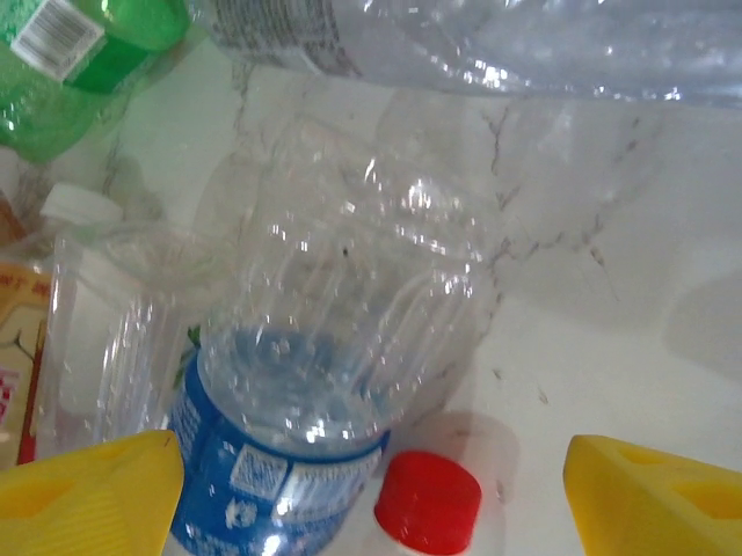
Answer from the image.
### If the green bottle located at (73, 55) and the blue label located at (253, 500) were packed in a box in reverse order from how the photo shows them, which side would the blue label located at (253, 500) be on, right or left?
Left

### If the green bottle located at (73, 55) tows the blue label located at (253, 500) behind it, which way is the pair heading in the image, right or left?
Left

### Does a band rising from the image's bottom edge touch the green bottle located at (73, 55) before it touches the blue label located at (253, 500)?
No

